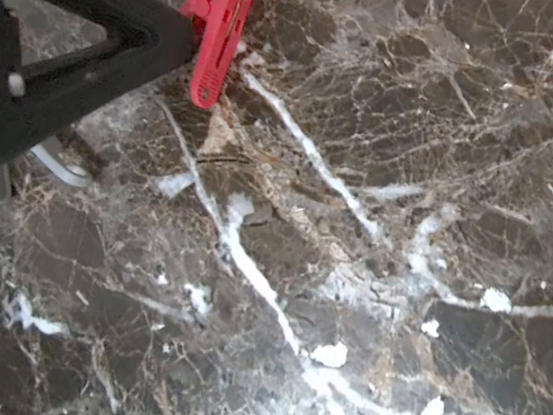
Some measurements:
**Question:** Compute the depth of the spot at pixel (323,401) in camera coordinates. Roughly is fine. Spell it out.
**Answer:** seven inches

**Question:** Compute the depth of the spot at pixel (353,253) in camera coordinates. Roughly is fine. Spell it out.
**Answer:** seven inches

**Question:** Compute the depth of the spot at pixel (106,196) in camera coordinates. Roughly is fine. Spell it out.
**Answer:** nine inches

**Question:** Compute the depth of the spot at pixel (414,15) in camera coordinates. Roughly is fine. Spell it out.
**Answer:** seven inches

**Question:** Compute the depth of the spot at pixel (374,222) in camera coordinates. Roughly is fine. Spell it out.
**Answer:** seven inches

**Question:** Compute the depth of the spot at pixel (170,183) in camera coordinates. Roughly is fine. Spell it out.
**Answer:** nine inches

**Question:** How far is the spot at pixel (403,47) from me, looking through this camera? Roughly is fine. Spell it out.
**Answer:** seven inches

